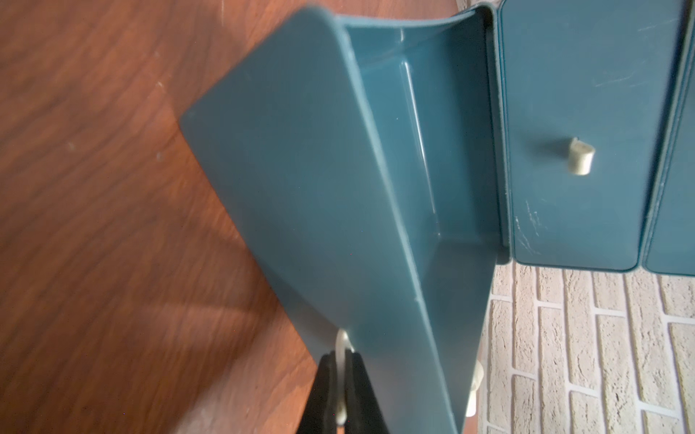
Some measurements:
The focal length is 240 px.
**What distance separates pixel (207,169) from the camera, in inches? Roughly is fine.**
Roughly 3 inches from the viewpoint.

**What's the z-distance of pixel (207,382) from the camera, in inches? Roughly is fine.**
Its depth is about 3 inches.

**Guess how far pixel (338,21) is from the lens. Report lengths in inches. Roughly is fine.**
It's about 2 inches away.

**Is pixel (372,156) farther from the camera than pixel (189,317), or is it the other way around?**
pixel (189,317)

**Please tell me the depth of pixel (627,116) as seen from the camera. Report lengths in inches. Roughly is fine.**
5 inches or so.

